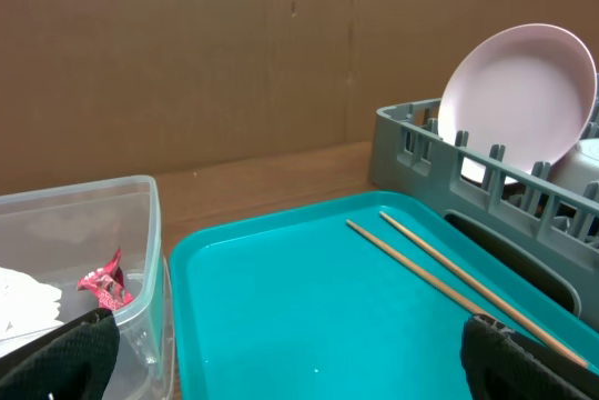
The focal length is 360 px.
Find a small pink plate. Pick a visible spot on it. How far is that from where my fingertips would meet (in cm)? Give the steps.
Where the fingertips would meet: at (287, 329), depth ≈ 9.5 cm
Small pink plate: at (520, 89), depth ≈ 42.4 cm
Forward = object depth - fingertip depth = 42.4 - 9.5 = 32.9 cm
Right of the fingertips ≈ 27.3 cm
Down from the fingertips ≈ -16.7 cm
Total distance = √(forward² + right² + down²) = √(32.9² + 27.3² + (-16.7)²) = 45.9 cm
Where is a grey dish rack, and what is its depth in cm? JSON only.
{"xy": [568, 242], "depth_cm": 29.0}
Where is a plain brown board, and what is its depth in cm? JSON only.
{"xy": [97, 89], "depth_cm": 50.8}
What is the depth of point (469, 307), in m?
0.309
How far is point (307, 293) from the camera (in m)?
0.335
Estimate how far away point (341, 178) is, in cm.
54.7
